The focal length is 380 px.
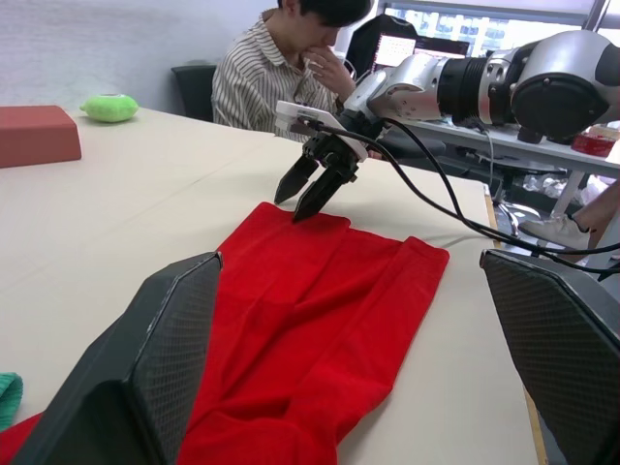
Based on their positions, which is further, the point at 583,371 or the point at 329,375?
the point at 329,375

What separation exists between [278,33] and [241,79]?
0.141 metres

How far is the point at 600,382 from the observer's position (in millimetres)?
61

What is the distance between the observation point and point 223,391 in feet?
0.739

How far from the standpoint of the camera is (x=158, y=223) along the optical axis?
417mm

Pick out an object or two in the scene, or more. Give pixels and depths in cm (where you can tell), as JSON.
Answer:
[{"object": "dark office chair", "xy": [198, 89]}, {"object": "lit monitor", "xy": [402, 49]}, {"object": "striped shirt", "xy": [280, 68], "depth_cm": 94.6}]

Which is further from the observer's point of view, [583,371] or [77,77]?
[77,77]

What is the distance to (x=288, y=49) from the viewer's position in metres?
0.919

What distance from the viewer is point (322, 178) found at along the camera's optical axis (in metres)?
0.431

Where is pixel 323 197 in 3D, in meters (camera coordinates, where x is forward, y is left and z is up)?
(0.438, -0.014, 0.040)

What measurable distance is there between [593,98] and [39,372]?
43.5 centimetres

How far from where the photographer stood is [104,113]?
723mm

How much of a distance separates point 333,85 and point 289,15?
0.626ft

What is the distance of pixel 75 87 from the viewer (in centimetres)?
70.8

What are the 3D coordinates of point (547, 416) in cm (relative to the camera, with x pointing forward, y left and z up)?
(7.3, -4.6, -3.6)

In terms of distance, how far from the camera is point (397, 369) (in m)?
0.265

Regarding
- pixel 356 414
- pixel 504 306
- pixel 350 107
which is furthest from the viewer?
pixel 350 107
